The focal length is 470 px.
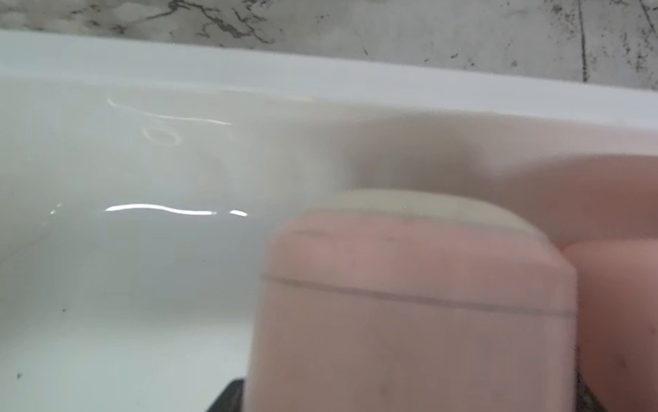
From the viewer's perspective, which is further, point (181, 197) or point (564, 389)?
point (181, 197)

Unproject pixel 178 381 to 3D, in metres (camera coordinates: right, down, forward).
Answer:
(-0.040, 0.043, 0.145)

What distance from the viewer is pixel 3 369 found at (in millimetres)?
146

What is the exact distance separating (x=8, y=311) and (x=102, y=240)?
0.093 ft

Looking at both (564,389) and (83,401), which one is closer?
(564,389)

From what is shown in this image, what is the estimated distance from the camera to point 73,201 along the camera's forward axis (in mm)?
143

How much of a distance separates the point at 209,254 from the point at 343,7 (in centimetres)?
8.3

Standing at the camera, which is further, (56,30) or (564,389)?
(56,30)

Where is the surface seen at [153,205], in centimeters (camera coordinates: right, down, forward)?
(-4.9, -0.1, 14.5)

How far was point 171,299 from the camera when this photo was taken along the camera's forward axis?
146 mm

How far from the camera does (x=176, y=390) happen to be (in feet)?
0.476

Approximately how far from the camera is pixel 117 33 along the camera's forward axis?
0.152 m

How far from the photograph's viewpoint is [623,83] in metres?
0.148

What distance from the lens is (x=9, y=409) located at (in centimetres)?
14.6

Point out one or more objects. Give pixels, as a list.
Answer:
- held pink sharpener (411, 360)

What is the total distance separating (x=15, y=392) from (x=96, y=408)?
0.069 ft

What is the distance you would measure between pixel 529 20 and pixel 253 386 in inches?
5.41

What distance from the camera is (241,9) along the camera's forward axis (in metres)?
0.152
